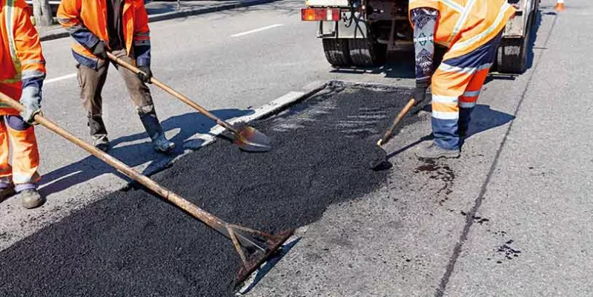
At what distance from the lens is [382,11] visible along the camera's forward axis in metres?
6.38

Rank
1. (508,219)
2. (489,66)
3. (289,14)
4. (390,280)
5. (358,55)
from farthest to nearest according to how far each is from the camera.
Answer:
1. (289,14)
2. (358,55)
3. (489,66)
4. (508,219)
5. (390,280)

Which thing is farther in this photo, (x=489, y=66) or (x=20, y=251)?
(x=489, y=66)

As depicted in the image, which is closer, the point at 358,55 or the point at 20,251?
the point at 20,251

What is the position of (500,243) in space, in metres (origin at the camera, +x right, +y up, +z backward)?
(1.16, -0.54, -3.02)

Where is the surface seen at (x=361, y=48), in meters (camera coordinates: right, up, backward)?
(0.85, 1.31, -7.02)

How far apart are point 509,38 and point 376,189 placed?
364 cm

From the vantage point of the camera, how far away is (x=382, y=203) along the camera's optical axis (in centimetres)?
354

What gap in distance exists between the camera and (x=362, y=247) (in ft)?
9.94

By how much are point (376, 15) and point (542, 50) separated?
138 inches

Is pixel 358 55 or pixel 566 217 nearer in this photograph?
pixel 566 217

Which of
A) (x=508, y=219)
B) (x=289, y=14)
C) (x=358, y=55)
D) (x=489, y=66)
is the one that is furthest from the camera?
(x=289, y=14)

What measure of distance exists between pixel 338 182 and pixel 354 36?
331 cm

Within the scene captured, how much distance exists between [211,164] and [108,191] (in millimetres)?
777

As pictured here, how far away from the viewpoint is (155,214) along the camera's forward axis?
133 inches

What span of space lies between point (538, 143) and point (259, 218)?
263 centimetres

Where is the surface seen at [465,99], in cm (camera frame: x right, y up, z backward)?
(139, 41, -441)

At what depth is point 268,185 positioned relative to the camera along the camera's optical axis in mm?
3727

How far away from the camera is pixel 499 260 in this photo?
2865mm

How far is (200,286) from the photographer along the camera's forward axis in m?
2.65

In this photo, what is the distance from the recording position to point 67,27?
4.05m

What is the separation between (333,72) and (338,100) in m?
1.57

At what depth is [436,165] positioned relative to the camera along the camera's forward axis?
414cm
